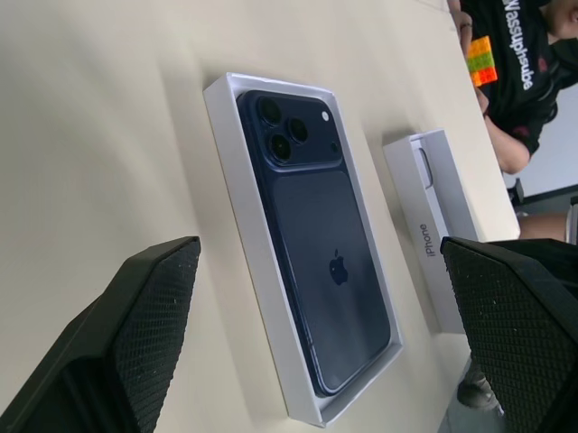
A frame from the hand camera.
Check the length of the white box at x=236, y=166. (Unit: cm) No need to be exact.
17 centimeters
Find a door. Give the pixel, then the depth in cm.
I don't see a door.
